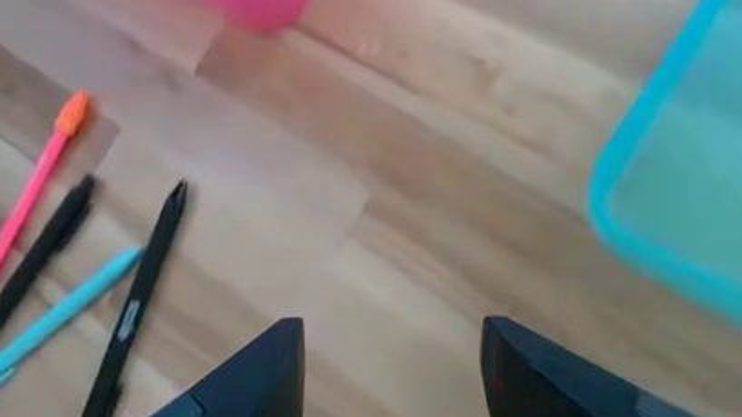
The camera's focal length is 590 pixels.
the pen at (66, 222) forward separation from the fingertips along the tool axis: 19.7 centimetres
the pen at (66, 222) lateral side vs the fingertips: Left
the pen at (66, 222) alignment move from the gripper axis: Left by 15.8 centimetres and down by 4.3 centimetres
